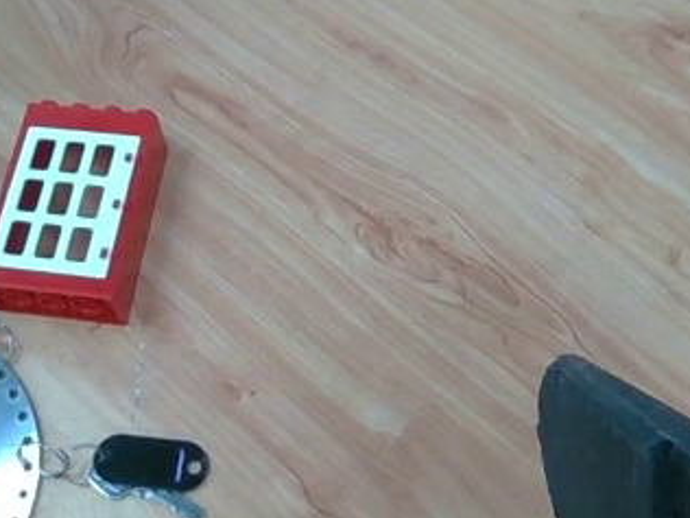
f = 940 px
Depth ordering question: point 391,53 in front of point 647,322 relative to the camera? Format: JSON Answer: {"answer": false}
Tell me the distance from the viewpoint to point 389,143. (Unit: inches) Format: JSON Answer: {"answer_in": 18.5}
I'm checking: point 560,304 further than 30 inches from the camera? Format: JSON Answer: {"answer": false}
